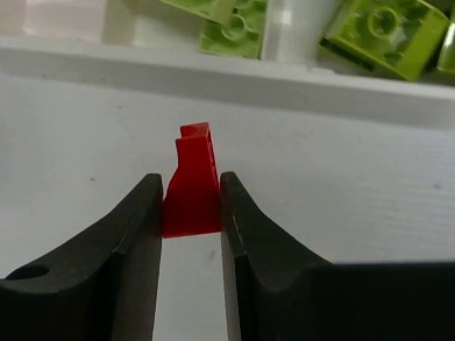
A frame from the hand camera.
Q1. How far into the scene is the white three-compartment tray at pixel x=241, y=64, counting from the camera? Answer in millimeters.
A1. 197 millimeters

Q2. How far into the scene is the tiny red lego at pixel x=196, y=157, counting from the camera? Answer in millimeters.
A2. 142 millimeters

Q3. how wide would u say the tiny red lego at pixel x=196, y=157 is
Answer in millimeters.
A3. 15 millimeters

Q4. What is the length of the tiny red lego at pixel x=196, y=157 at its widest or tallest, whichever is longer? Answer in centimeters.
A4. 3.4 centimeters

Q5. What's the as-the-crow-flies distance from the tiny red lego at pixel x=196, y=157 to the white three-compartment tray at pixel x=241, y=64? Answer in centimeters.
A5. 6.8 centimeters

